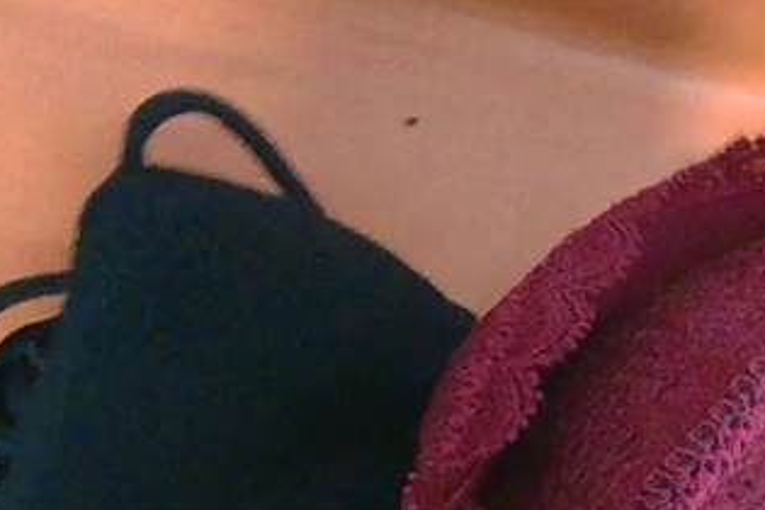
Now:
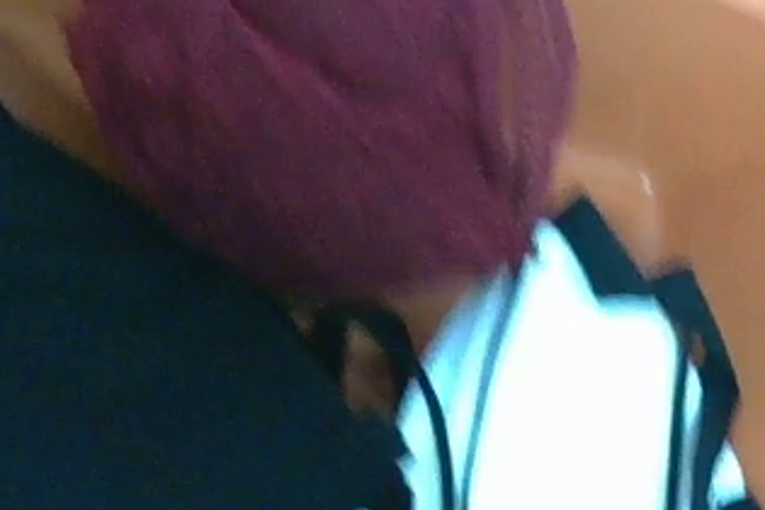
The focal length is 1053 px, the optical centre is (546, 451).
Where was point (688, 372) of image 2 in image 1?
out of view
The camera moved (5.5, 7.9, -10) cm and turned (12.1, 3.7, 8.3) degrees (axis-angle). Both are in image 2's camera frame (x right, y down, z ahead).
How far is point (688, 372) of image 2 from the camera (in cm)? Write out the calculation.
In image 1: out of view, so can't triangulate
Depth ≈ 37.2 cm
